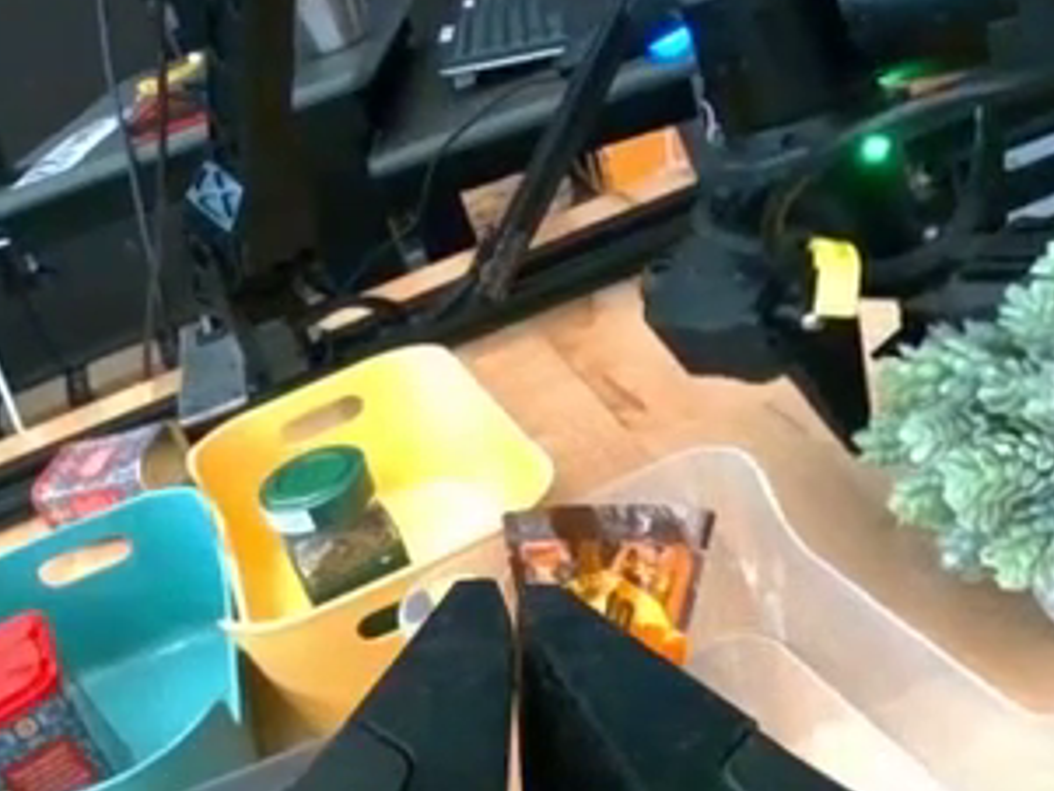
Measured from the green-lidded jar seen at (330, 519), is the red lid seen at (1, 670) up or down in the camera frame? -> down
Locate the red lid seen at (1, 670) first; is the green-lidded jar seen at (330, 519) on its left or right side in the image? -> right
Can you confirm whether the green-lidded jar seen at (330, 519) is narrower than 7 cm? Yes or no? -> yes
